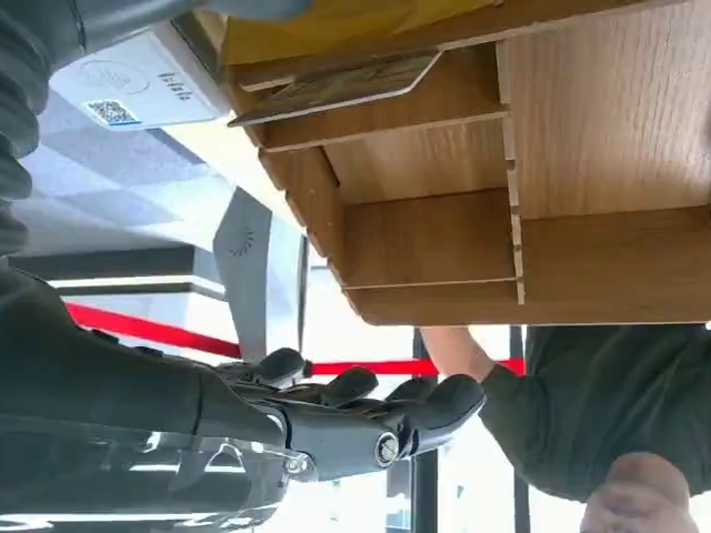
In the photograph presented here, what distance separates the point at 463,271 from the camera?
0.830 ft

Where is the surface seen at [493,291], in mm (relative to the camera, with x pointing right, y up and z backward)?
(77, -14, -268)

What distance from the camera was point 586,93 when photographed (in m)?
0.208

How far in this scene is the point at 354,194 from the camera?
0.278 m

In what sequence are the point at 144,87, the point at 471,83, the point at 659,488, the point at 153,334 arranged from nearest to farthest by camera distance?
the point at 471,83 < the point at 144,87 < the point at 659,488 < the point at 153,334

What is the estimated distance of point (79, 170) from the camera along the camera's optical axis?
2174 millimetres

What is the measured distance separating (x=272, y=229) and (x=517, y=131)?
1.270m

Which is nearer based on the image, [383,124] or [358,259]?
[383,124]

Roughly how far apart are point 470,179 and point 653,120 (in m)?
0.086

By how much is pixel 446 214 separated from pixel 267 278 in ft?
3.828

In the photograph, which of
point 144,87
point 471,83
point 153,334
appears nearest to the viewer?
point 471,83

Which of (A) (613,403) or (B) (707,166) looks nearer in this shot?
(B) (707,166)

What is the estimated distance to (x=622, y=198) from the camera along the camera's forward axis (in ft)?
0.825

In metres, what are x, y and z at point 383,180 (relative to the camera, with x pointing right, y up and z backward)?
(0.016, 0.048, -0.266)

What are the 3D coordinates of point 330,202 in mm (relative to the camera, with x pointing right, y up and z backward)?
(-14, 35, -265)

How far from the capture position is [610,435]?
34.26 inches

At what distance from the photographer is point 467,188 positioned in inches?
10.32

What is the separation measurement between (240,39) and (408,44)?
0.064m

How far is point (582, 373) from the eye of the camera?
0.912 metres

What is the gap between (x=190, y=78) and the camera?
0.238m

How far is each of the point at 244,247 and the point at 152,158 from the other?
2.956 feet

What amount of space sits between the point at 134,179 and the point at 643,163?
2388mm

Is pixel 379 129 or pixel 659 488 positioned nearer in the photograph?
pixel 379 129
